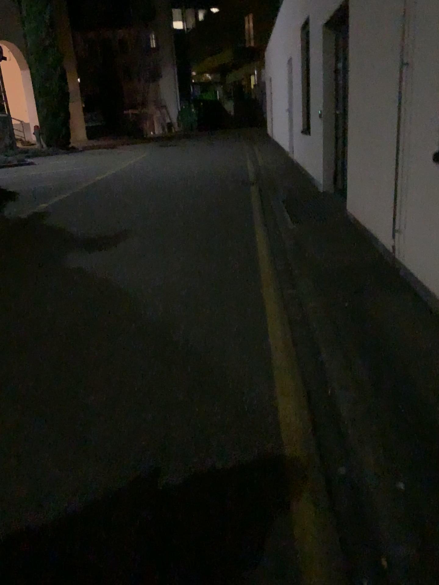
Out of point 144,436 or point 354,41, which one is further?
point 354,41

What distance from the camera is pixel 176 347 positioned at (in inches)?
114

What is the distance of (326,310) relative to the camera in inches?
128

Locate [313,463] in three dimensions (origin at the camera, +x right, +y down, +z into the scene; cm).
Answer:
(38, 71, 193)

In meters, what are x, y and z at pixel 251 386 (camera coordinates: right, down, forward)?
(0.17, 0.51, 2.46)

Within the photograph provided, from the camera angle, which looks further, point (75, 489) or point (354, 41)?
point (354, 41)

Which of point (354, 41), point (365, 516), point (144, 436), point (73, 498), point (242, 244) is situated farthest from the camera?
point (242, 244)

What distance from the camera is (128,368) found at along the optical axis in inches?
107

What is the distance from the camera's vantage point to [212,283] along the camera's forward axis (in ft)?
12.9

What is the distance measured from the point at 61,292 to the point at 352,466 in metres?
2.76

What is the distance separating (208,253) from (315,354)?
2145mm

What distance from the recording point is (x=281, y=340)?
2.92 metres

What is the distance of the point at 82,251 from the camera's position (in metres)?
4.88

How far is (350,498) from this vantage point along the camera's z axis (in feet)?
5.65

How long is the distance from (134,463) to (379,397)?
1137mm

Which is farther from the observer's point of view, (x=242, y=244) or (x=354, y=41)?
(x=242, y=244)

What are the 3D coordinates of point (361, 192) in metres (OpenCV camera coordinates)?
(1.35, -0.89, 4.56)

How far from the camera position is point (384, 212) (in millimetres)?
3820

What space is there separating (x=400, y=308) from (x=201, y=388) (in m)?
1.46

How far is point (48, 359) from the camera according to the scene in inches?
113

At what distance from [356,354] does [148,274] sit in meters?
2.12

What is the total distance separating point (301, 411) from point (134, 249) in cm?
308

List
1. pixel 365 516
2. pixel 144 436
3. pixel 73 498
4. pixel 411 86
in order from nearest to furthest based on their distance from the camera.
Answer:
pixel 365 516
pixel 73 498
pixel 144 436
pixel 411 86
